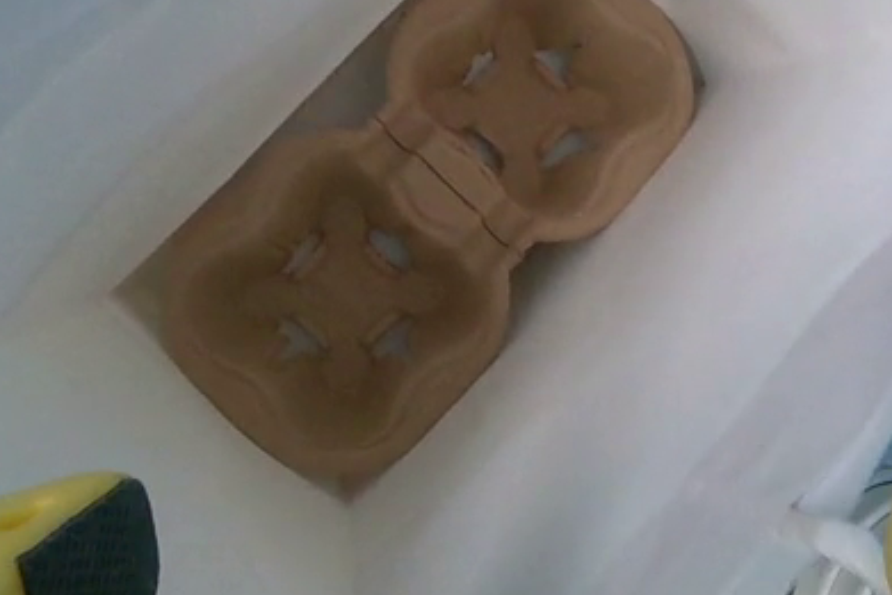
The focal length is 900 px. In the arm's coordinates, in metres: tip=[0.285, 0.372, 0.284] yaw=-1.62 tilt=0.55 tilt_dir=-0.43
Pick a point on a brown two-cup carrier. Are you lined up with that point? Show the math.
Brown two-cup carrier: pixel (420, 201)
Spot straight below the gripper: (365, 309)
Gap right in the picture ~ 0.020 m
Gap up in the picture ~ 0.040 m
Picture right, in the arm's axes = (cos(yaw), sin(yaw)) = (cos(-1.62), sin(-1.62)) = (-0.049, -0.999)
Picture up, in the arm's axes = (-sin(yaw), cos(yaw)) = (0.999, -0.049)
Move = gap right * picture right + gap up * picture up = 0.020 * (-0.049, -0.999) + 0.040 * (0.999, -0.049) = (0.039, -0.022) m
New position = tip + move = (0.285, 0.372) + (0.039, -0.022) = (0.324, 0.350) m
Distance to move = sqrt(0.039**2 + (-0.022)**2) = 0.045 m
Lined up (within 0.02 m)? 0.045 >= 0.02, so no
